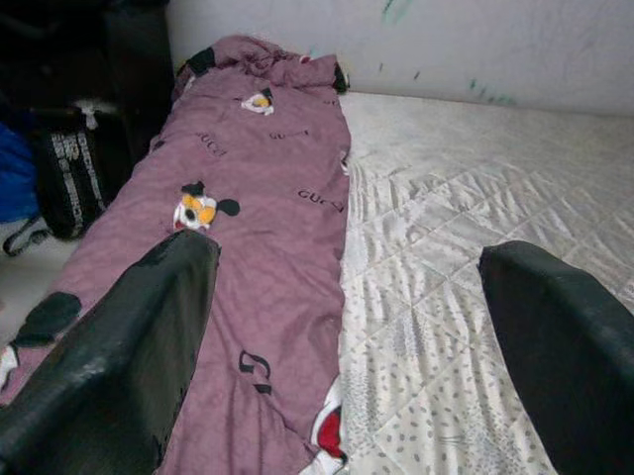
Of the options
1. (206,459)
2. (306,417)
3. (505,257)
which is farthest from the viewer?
(306,417)

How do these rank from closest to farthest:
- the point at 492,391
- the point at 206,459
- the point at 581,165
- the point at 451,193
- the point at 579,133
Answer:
the point at 206,459 < the point at 492,391 < the point at 451,193 < the point at 581,165 < the point at 579,133

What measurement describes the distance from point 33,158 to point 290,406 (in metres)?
1.083

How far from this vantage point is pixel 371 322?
0.561 m

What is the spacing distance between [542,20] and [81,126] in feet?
4.320

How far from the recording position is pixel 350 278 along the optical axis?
2.055 ft

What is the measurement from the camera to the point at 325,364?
46.5cm

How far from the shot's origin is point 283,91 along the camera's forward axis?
3.653 feet

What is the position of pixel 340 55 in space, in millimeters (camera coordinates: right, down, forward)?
(76, -552, 1251)

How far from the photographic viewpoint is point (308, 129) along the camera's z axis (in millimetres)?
959

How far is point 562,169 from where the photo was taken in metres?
0.972

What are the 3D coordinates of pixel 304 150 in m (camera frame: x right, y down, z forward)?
(-0.025, -0.181, 0.885)

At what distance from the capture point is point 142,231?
2.133 ft

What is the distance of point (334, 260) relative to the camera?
61.7 centimetres

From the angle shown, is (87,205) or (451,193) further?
(87,205)

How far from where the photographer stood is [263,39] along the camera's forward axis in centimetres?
123.3

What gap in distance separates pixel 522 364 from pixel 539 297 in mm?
17

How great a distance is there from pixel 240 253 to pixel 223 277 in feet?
0.179

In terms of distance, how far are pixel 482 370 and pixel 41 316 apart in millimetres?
566

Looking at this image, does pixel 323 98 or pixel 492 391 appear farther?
pixel 323 98

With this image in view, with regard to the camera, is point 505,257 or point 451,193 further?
point 451,193

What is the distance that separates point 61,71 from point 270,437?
984 mm

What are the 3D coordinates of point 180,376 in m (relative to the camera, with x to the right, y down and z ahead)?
(-0.027, 0.028, 0.079)
